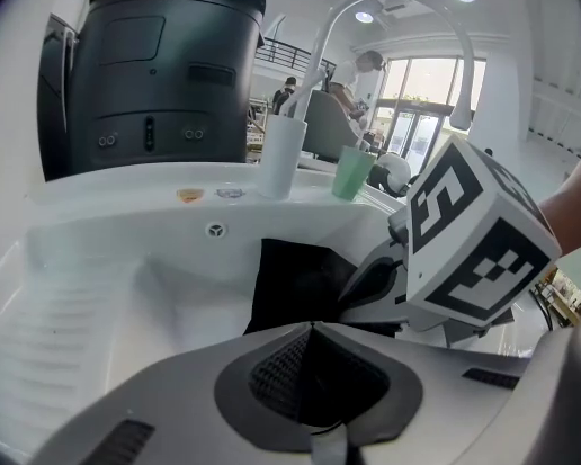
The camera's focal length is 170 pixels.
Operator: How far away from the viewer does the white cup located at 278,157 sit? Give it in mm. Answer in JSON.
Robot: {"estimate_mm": 216}
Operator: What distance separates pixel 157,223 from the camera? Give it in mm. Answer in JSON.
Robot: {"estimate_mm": 176}
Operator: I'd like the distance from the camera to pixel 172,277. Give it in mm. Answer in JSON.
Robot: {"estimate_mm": 203}
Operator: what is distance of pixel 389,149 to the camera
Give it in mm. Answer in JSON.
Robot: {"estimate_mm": 4488}
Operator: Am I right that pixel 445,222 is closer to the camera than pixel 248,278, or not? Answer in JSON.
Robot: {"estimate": true}
